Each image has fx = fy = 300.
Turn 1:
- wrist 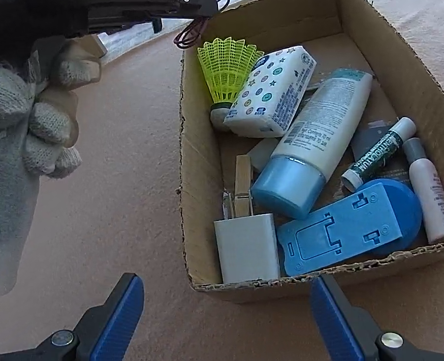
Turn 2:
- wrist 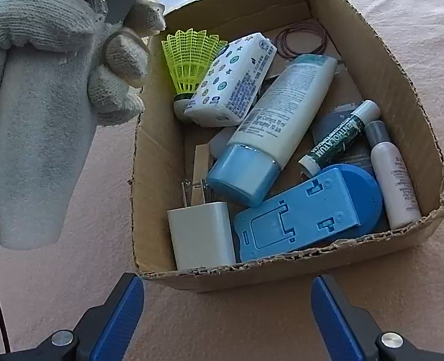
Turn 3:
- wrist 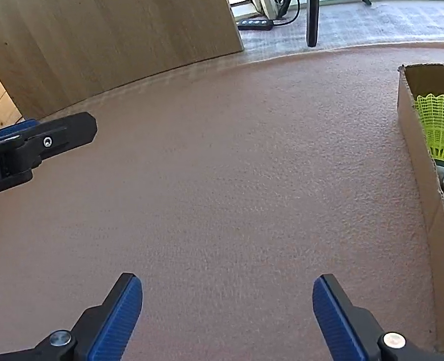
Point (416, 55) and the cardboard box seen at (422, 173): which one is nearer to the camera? the cardboard box seen at (422, 173)
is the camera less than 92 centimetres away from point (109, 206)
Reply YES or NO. YES
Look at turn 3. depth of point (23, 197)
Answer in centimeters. around 47.0 centimetres
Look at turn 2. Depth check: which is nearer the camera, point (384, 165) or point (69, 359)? point (69, 359)
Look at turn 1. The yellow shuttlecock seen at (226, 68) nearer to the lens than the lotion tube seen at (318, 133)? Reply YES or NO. NO
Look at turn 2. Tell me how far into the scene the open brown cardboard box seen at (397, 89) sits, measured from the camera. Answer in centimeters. around 15.7 centimetres
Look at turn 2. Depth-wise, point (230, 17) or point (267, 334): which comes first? point (267, 334)
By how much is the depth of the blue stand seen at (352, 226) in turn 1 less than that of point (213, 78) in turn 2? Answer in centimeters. 5.4 centimetres
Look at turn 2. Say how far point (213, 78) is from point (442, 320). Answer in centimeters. around 23.2 centimetres
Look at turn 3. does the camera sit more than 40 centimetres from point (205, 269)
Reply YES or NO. NO
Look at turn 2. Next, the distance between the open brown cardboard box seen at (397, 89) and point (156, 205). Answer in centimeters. around 17.0 centimetres
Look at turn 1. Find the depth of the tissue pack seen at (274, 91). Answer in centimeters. around 20.9 centimetres
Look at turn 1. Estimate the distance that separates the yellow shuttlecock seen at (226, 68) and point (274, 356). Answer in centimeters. around 22.9 centimetres
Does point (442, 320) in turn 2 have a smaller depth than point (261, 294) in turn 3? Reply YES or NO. YES
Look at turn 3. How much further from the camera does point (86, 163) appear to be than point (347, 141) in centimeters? around 14.1 centimetres
